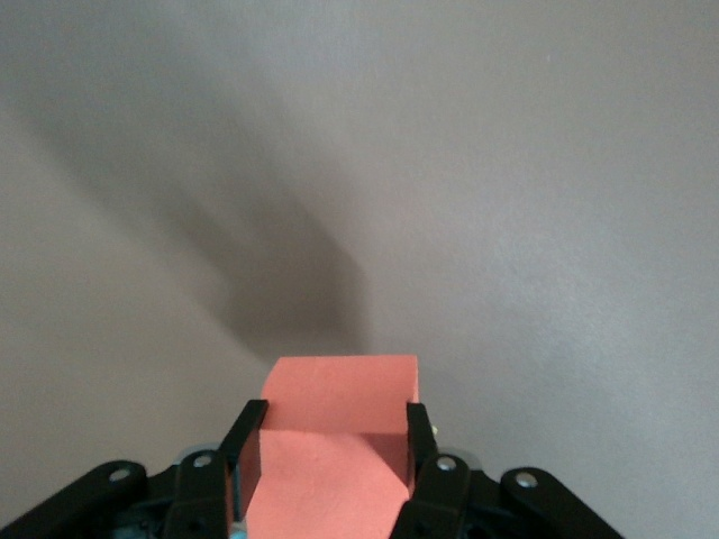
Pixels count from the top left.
Find the distance between the orange block near column 335, row 438 and the camera. (Unit: cm) Just the number.
14.0
Find the distance between the point at column 72, row 131 and the camera. (Unit: cm) Just the number.
23.0
Find the distance between the point at column 217, row 43 and the camera. (Unit: cm) Just the number.
21.6
